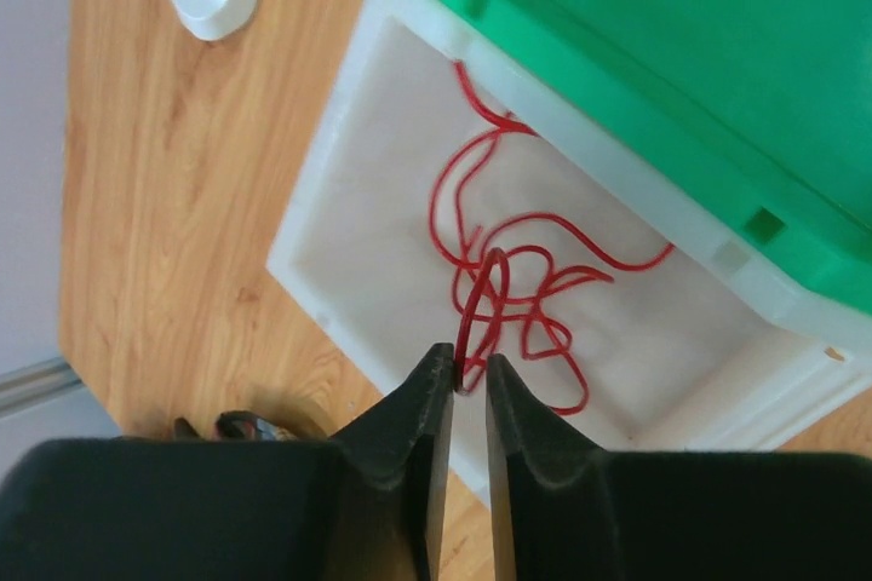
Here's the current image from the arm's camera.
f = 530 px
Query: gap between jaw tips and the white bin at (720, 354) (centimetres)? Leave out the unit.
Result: 11.0
